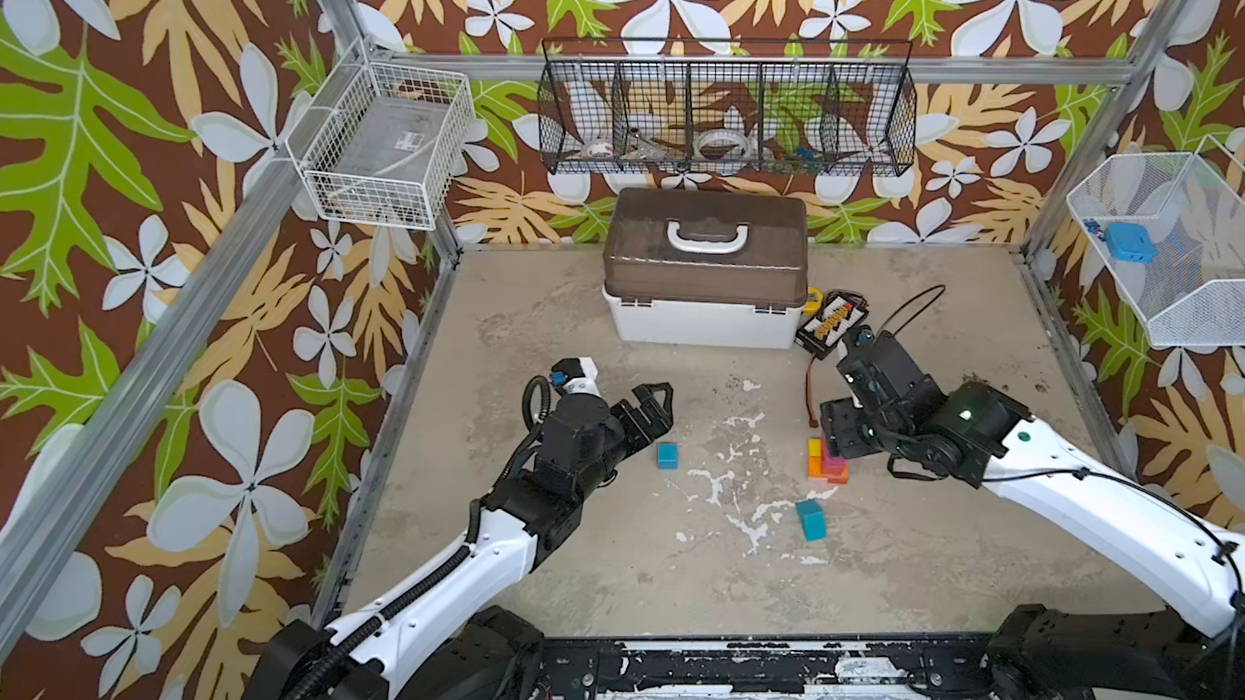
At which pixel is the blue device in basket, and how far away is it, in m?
(1128, 242), 0.874 m
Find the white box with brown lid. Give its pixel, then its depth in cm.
(680, 266), 90.8 cm
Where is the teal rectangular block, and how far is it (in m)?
(812, 518), 0.877 m
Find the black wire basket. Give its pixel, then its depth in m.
(620, 105), 0.980 m
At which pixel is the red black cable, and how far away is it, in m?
(811, 360), 1.050 m
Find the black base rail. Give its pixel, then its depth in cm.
(884, 675), 76.5 cm
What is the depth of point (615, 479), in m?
0.74
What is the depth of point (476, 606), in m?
0.53
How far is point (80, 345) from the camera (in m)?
0.52
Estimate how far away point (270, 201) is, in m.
0.71
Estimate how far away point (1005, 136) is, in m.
1.06
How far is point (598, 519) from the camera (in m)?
0.89
